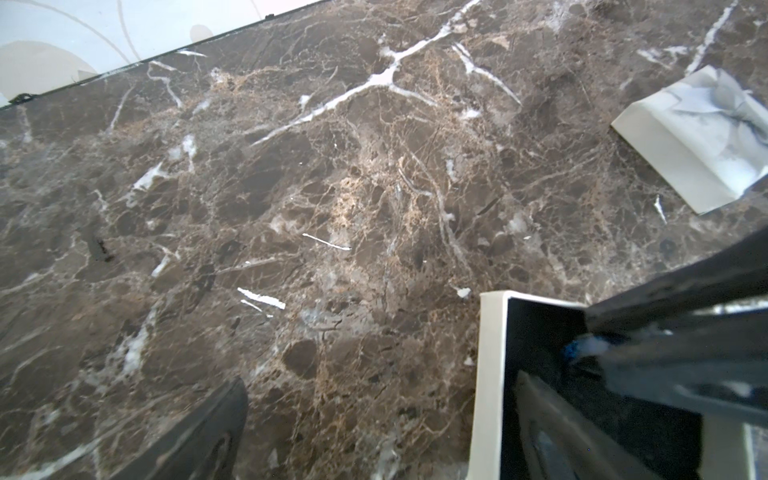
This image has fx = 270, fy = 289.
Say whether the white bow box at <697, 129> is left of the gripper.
nope
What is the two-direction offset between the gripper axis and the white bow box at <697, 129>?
You'd move 188 mm to the right and 70 mm up.
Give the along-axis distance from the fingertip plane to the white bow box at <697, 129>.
107 mm in the pointing direction.
